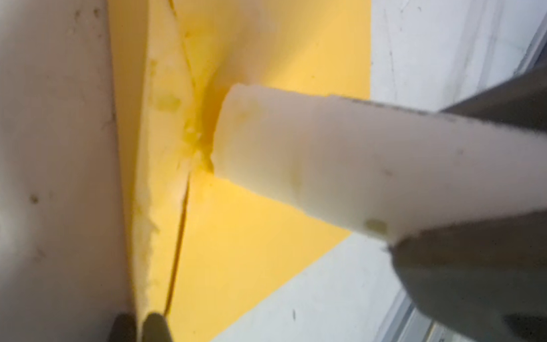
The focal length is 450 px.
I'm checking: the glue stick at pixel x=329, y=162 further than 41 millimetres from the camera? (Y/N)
Y

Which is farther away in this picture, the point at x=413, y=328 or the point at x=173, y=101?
the point at x=413, y=328

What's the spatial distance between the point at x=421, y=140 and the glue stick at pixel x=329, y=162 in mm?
16 millimetres

